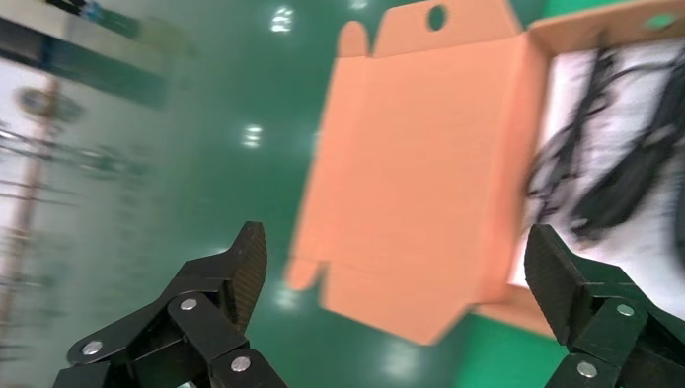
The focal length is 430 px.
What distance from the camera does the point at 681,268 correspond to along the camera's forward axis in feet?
0.898

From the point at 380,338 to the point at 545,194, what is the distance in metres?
0.247

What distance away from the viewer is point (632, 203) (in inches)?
11.64

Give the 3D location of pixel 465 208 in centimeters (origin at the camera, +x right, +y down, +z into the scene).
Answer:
(11.8, 1.4, 40.5)

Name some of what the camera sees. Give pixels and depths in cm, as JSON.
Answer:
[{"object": "lid", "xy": [416, 188], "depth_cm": 45.8}]

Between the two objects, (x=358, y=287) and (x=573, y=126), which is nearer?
(x=573, y=126)

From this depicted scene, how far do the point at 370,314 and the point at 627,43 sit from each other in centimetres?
36.0

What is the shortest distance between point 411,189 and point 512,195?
123mm

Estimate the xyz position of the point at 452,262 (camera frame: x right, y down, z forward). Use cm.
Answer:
(10.7, 6.6, 40.7)

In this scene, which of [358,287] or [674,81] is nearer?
[674,81]

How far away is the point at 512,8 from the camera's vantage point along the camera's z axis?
399 millimetres

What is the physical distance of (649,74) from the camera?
30.3 cm

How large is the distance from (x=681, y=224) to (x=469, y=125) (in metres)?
0.201

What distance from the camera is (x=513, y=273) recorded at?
0.368 metres

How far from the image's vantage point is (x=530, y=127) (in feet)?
1.181

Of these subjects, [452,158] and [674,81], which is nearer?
[674,81]

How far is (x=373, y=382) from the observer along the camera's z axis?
1.588ft

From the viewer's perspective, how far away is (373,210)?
501 mm
